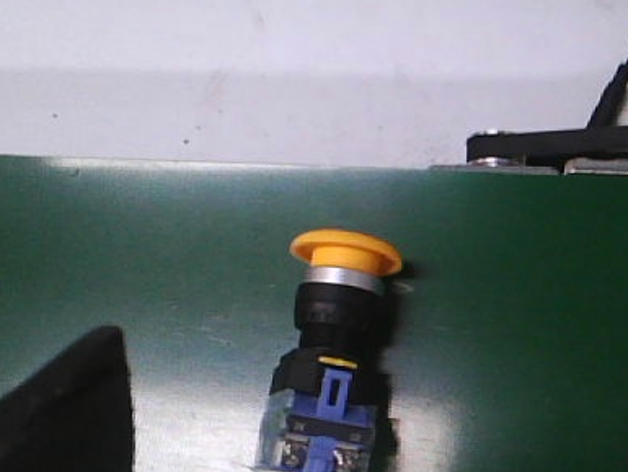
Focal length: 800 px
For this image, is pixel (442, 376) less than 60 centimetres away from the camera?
Yes

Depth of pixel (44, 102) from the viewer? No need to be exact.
It's about 41 centimetres away.

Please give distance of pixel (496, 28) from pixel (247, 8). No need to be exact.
Looks like 13 centimetres.

